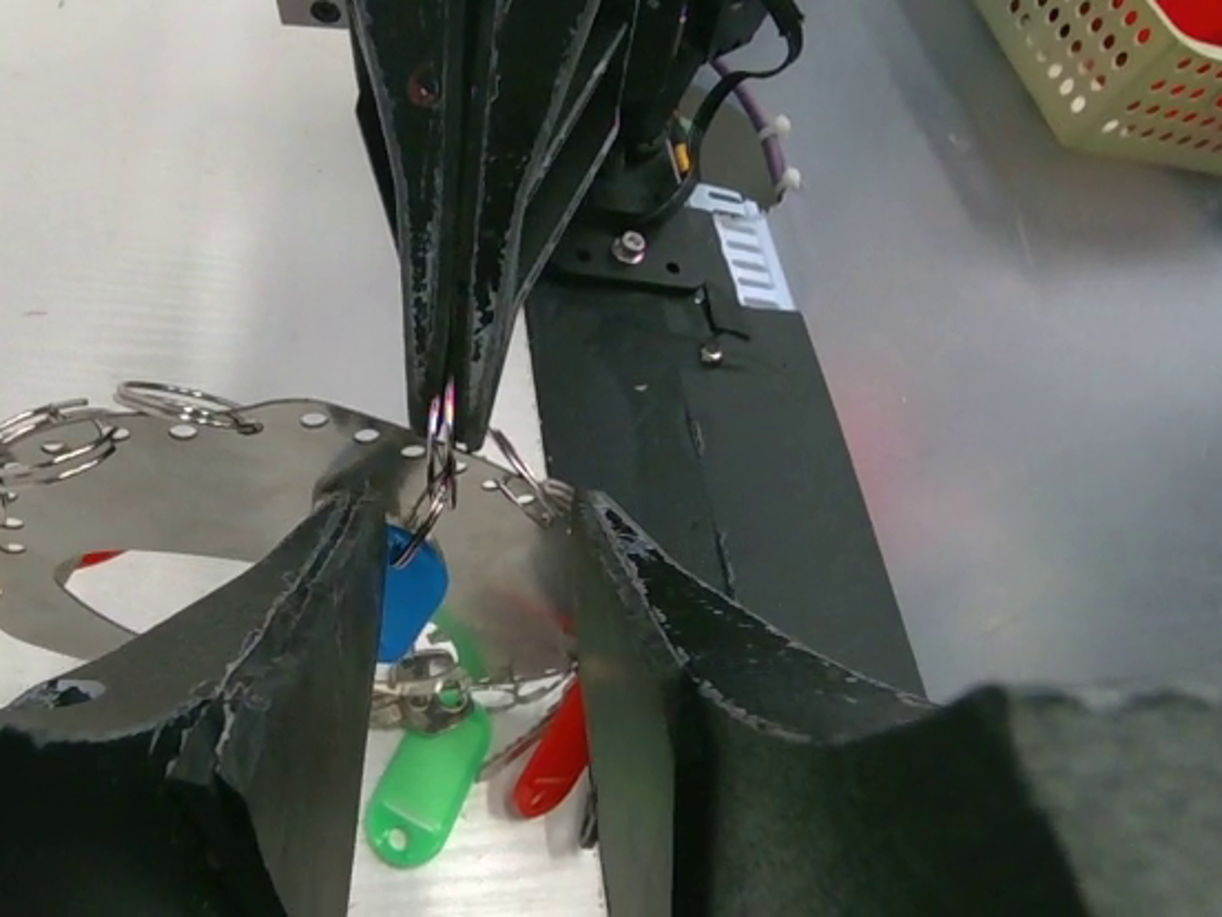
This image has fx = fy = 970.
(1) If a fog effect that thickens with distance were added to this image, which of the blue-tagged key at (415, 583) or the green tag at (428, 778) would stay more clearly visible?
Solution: The blue-tagged key.
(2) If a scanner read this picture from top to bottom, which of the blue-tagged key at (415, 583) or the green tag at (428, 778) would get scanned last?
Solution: The green tag.
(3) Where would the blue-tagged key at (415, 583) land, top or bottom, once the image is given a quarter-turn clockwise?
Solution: Top.
